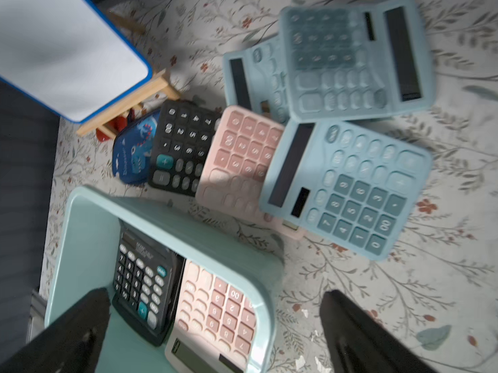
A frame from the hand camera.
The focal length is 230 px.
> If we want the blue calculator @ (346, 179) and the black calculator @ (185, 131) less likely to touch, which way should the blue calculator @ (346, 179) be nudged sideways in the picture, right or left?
right
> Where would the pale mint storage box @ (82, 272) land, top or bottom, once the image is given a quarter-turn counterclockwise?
bottom
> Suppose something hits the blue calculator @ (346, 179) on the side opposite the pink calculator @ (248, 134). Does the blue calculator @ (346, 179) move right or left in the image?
left
